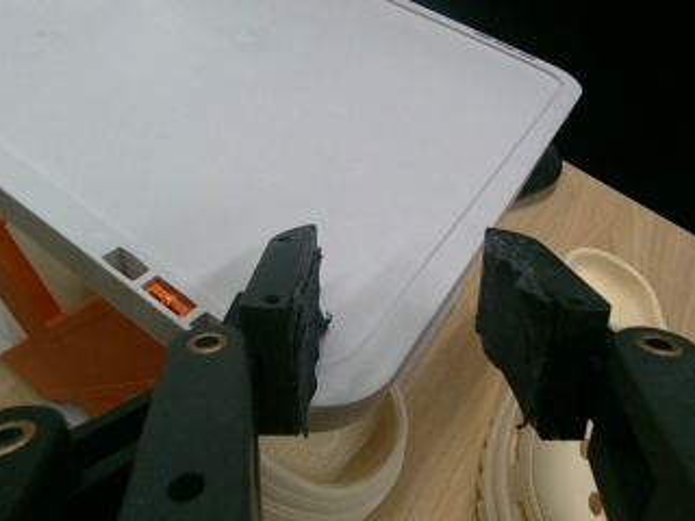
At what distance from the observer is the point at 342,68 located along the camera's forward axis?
0.651 feet

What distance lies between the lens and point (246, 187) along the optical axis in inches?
5.33

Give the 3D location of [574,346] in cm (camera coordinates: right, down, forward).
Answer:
(3.5, 1.3, 7.2)

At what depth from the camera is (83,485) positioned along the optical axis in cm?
5.8

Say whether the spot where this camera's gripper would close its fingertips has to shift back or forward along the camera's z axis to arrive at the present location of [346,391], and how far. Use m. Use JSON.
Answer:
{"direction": "back", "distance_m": 0.026}

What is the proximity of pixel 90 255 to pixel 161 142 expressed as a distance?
51 mm

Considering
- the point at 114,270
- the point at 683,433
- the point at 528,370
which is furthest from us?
the point at 114,270

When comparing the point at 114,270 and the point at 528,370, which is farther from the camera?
the point at 114,270

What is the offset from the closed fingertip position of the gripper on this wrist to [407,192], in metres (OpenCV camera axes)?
(0.007, -0.023, 0.036)

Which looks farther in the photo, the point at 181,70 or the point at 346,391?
the point at 181,70

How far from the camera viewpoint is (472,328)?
342 mm

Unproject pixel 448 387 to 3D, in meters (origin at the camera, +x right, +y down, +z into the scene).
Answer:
(0.066, 0.083, 0.305)

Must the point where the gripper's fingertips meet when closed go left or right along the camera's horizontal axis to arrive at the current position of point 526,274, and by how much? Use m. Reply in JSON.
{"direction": "right", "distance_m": 0.020}

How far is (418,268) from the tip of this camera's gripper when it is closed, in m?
0.016

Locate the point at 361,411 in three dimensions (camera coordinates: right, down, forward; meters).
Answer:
(0.003, 0.028, 0.089)

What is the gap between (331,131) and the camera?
164 millimetres

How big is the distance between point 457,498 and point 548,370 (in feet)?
0.717

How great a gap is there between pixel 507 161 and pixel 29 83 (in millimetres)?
160

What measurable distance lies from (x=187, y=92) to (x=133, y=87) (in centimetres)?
1.7

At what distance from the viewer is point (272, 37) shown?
0.204m

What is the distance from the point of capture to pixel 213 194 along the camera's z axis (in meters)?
0.131

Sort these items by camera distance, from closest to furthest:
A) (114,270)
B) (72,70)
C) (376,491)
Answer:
1. (114,270)
2. (72,70)
3. (376,491)

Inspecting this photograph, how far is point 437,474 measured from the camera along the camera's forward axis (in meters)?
0.265

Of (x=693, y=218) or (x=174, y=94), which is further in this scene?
(x=693, y=218)

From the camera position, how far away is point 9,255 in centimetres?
14.6

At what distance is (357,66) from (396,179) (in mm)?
79

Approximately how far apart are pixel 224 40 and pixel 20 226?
0.383 ft
